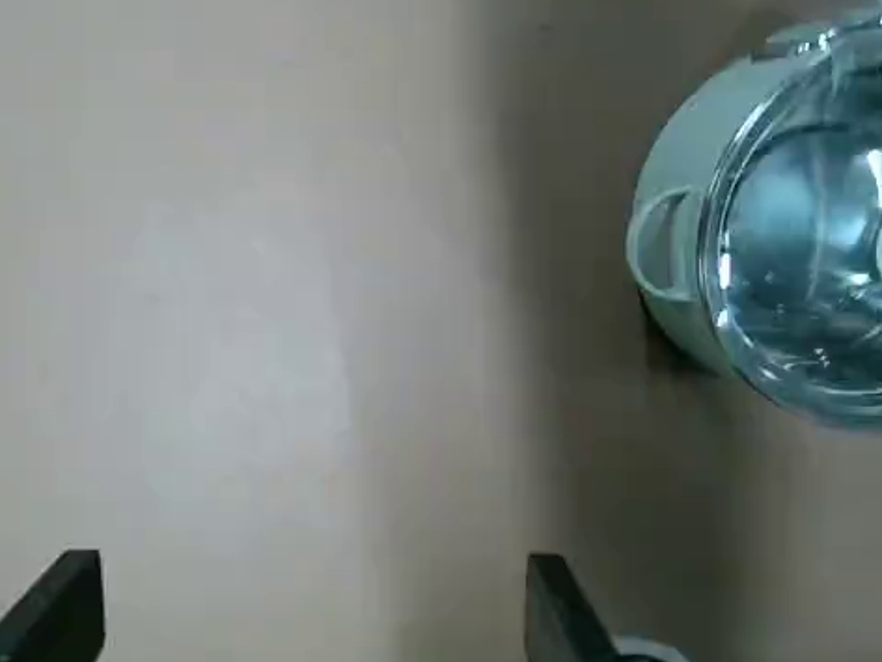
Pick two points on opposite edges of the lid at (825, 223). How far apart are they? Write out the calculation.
Physical size ≈ 23.0 cm
Endpoints: (825, 32), (825, 420)
Size in the image = 420 - 32 = 388 px
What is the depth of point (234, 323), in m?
0.585
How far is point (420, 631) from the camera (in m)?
0.643
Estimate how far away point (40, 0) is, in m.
0.533
